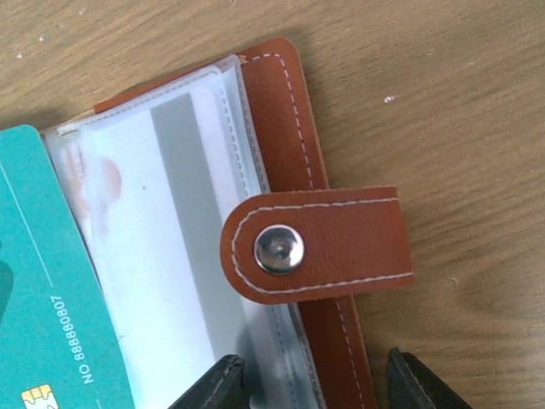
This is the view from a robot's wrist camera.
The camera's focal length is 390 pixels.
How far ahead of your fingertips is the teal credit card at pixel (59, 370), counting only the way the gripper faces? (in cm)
Around 1.0 cm to go.
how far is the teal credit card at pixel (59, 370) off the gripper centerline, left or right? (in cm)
My estimate is 7.2 cm left.
